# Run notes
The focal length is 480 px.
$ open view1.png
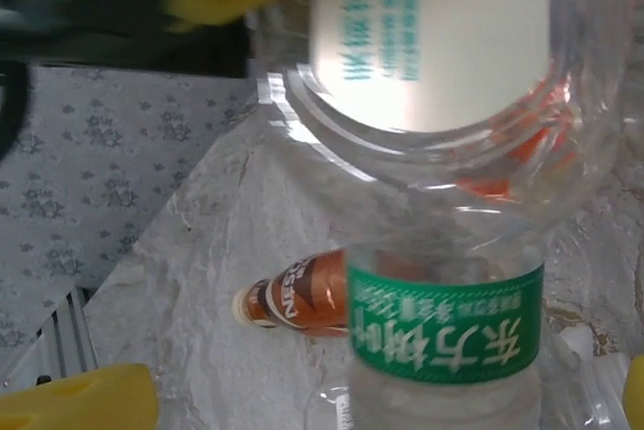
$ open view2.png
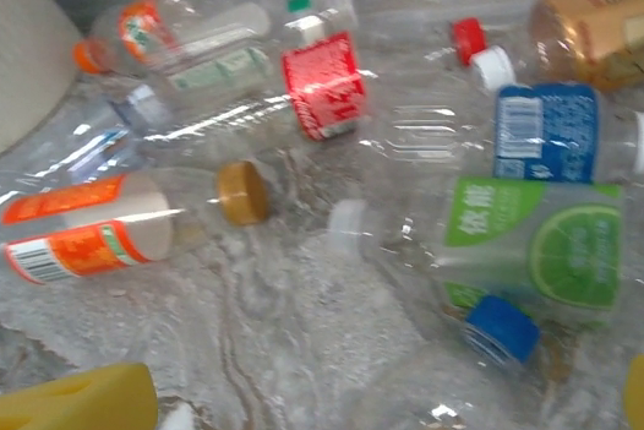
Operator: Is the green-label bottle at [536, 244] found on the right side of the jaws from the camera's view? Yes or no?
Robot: Yes
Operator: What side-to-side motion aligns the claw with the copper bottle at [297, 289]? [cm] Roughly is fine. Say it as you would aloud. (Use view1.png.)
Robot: Left five centimetres
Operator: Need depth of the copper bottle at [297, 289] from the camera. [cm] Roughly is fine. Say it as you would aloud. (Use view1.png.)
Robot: Thirty centimetres
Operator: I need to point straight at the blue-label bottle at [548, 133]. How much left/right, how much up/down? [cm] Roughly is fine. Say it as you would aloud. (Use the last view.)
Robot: Right eight centimetres and up one centimetre
